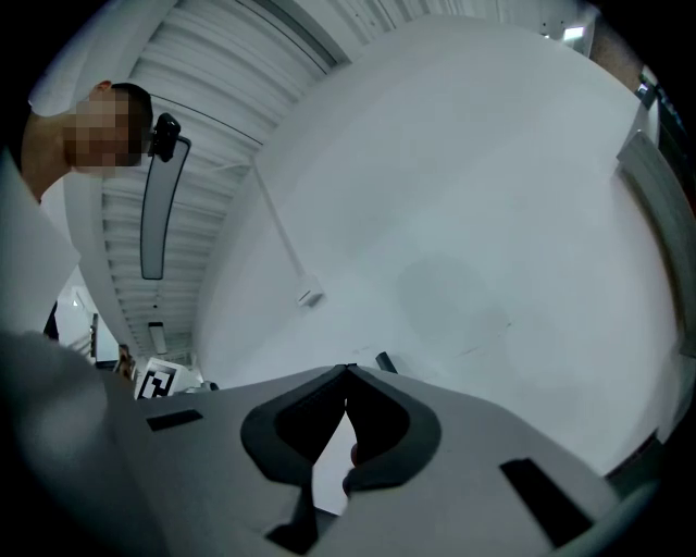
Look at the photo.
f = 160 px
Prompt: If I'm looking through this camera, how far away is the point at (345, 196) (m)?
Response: I'd estimate 0.535 m.

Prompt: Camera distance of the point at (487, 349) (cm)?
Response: Its depth is about 29.9 cm.

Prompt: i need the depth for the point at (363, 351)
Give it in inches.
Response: Close to 18.6 in.

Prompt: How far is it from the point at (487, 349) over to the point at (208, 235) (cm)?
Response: Approximately 210.0 cm.

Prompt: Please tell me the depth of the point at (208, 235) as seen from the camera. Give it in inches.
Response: The depth is 51.9 in.

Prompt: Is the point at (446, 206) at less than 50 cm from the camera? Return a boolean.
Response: true

